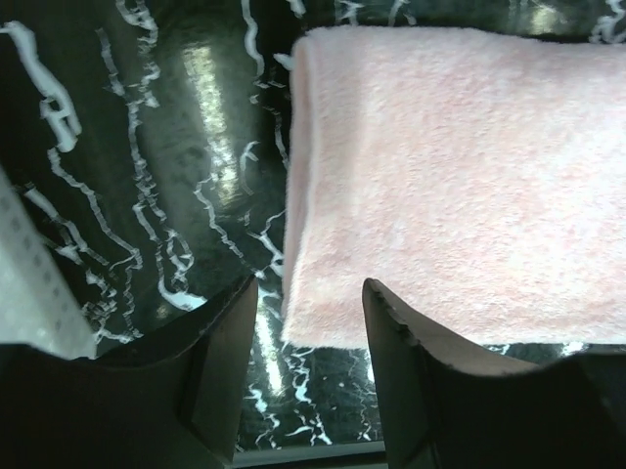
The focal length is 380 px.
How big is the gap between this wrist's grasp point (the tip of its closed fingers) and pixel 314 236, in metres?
0.043

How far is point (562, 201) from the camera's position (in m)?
0.182

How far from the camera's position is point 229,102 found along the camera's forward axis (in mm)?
168

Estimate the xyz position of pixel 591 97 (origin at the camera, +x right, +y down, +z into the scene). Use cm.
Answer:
(11.3, -5.8, 15.4)

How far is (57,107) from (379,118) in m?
0.140

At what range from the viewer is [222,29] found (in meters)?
0.152

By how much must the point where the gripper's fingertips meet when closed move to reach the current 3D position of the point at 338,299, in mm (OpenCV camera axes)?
(15, 14, 56)

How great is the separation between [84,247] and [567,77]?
0.798 feet

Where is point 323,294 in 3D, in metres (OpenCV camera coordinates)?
(0.005, 0.030, 0.203)

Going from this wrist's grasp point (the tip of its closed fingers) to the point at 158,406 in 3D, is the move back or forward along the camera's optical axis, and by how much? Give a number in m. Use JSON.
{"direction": "back", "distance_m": 0.090}

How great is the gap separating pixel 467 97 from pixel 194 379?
145 mm

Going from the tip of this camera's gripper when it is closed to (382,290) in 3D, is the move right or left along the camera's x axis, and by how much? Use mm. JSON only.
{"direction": "right", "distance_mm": 25}

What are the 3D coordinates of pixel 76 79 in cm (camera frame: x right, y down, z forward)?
(-10.1, -6.7, 16.0)

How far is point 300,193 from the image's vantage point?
0.178 metres

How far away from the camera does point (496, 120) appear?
0.521 feet

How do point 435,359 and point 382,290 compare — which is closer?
point 435,359

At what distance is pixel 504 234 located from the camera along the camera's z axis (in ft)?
0.624

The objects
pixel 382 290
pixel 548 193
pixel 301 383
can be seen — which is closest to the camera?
pixel 382 290

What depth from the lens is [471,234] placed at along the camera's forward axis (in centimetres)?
18.9

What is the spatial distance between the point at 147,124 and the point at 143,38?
0.116ft

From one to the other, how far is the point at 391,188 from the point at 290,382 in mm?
172

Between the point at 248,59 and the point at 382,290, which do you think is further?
the point at 248,59

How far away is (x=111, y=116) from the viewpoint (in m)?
0.169

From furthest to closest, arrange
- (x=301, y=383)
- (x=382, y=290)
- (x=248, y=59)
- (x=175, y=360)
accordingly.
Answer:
1. (x=301, y=383)
2. (x=248, y=59)
3. (x=382, y=290)
4. (x=175, y=360)

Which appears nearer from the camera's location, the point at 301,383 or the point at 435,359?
the point at 435,359

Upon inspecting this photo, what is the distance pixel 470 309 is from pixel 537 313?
4.0cm

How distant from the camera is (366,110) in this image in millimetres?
158
